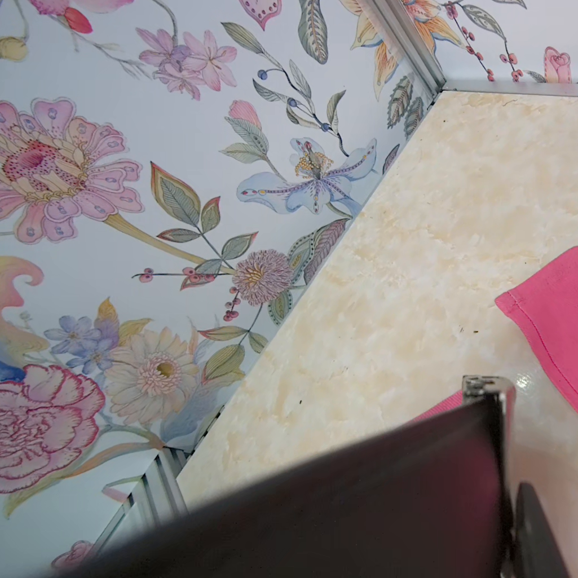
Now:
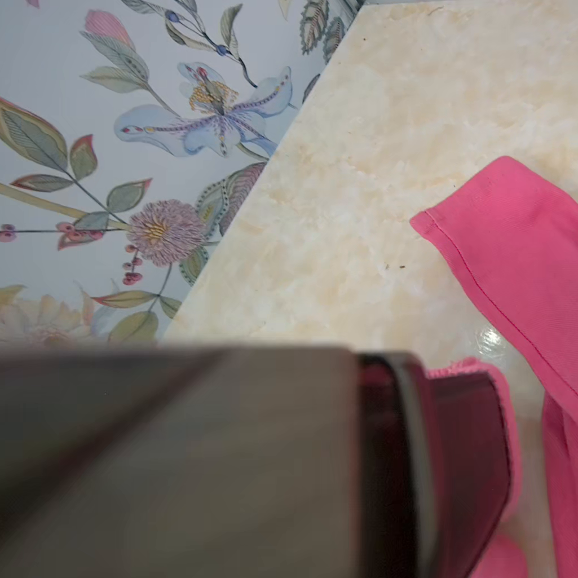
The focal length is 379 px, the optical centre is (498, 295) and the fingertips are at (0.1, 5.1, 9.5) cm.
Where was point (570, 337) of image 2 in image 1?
out of view
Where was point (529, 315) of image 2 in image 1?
out of view
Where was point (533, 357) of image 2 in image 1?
out of view
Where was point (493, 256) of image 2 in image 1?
[567, 338]
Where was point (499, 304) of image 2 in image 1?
[572, 382]
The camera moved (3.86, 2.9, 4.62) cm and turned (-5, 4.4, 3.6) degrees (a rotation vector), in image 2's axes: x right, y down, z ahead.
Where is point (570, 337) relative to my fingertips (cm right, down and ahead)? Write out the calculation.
Match in image 1: out of view, so can't triangulate
Depth by eye ~ 24.1 cm
Right of the camera ~ 4.6 cm
Down from the camera ~ 2.5 cm
Offset = (right, down, depth) - fingertips = (4.6, 2.5, 24.1) - (0.1, 5.1, 9.5) = (4.5, -2.6, 14.6) cm
If I closed now, would that point be between the fingertips? no
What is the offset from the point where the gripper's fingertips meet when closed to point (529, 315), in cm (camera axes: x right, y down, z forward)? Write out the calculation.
Match in image 1: out of view, so can't triangulate
Depth by eye ~ 26.2 cm
Right of the camera = (x - centre x) * depth / focal length = (529 - 498) * 26.2 / 379 = 2.1 cm
Down from the camera = (y - centre y) * depth / focal length = (315 - 295) * 26.2 / 379 = 1.4 cm
Offset = (right, down, depth) - fingertips = (2.1, 1.4, 26.2) - (0.1, 5.1, 9.5) = (2.0, -3.7, 16.7) cm
If I closed now, would that point be between the fingertips? no
